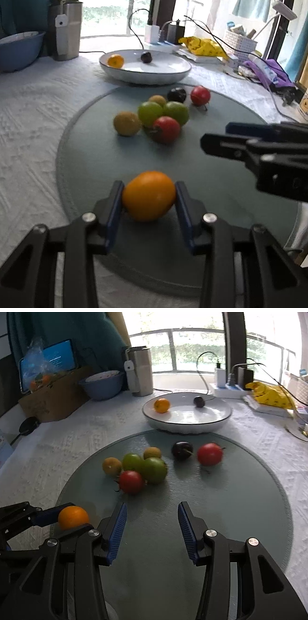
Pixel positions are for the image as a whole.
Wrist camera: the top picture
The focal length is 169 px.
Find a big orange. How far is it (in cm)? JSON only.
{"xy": [149, 195], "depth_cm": 9.9}
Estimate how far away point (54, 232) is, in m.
0.067
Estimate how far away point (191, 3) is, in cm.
162.2
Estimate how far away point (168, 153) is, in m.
0.170
